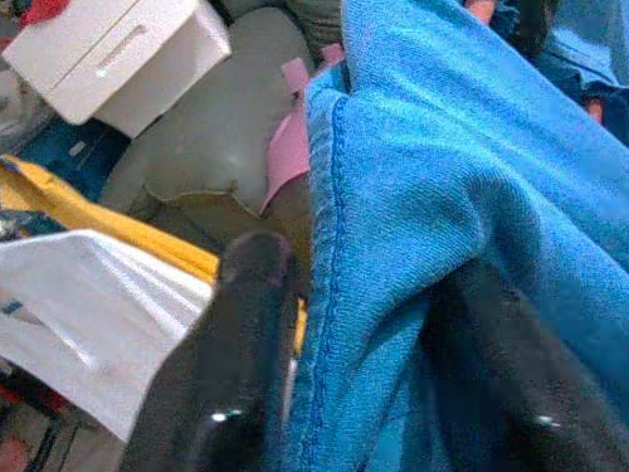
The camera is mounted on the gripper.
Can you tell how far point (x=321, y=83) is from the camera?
112 mm.
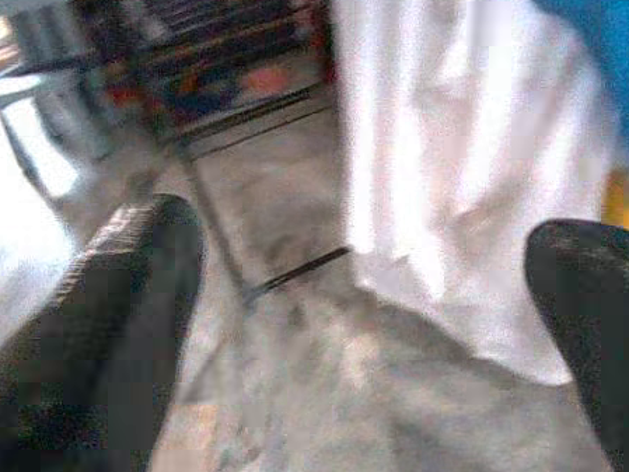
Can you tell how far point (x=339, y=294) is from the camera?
1152 mm.
